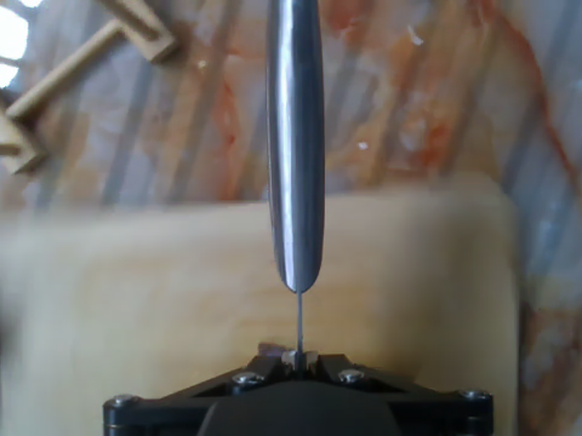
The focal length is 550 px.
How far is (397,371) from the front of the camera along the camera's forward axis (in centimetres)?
34.3

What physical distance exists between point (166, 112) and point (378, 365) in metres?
0.21

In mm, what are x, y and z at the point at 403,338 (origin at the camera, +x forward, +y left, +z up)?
(340, -70, -75)

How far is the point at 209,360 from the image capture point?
347 millimetres

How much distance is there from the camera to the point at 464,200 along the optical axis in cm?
34.5

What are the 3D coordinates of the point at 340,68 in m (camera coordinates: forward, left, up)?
(0.341, -0.031, 0.094)

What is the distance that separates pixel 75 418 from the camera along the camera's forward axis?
356 mm

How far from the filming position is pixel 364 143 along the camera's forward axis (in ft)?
1.14

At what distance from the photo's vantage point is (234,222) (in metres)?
0.34

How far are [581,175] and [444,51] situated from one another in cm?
11.6

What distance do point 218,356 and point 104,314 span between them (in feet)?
0.25

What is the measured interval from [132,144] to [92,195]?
0.04 metres

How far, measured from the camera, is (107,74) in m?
0.35

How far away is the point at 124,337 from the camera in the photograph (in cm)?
34.8

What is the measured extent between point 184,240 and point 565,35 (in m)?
0.27

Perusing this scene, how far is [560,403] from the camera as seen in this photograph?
0.36 meters

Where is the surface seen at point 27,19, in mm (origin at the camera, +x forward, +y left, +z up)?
(347, 164, 123)

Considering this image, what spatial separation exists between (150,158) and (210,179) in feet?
0.13
